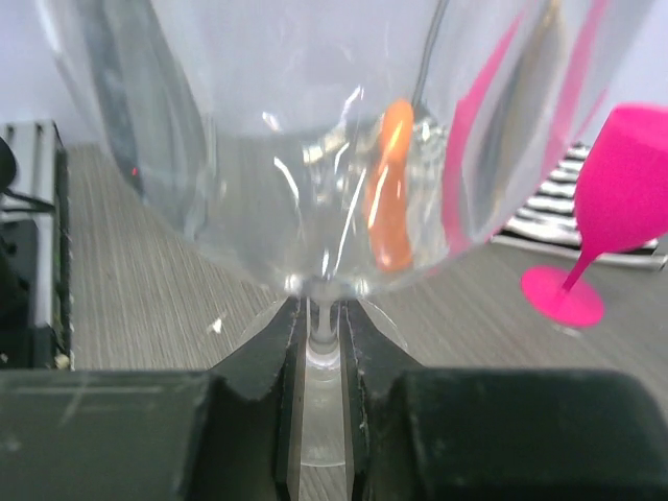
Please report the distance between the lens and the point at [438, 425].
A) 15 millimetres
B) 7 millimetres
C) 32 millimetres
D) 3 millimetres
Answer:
C)
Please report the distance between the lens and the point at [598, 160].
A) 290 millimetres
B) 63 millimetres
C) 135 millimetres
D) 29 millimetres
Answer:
A)
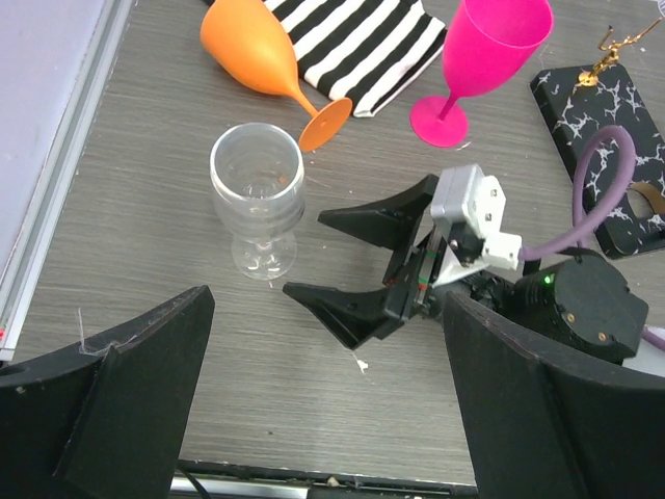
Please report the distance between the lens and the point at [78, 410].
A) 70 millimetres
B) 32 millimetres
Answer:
A)
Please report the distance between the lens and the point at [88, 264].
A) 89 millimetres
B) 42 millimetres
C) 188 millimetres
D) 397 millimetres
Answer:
D)
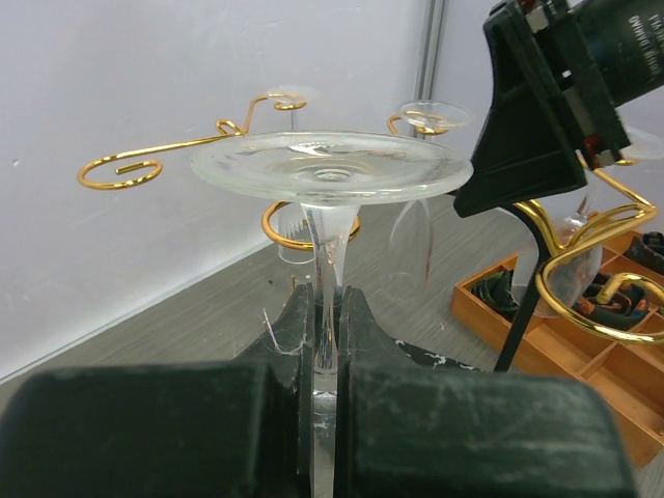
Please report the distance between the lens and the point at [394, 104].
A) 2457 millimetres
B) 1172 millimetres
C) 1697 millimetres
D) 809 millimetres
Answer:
D)
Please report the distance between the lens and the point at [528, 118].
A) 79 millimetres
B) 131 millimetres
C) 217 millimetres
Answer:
C)
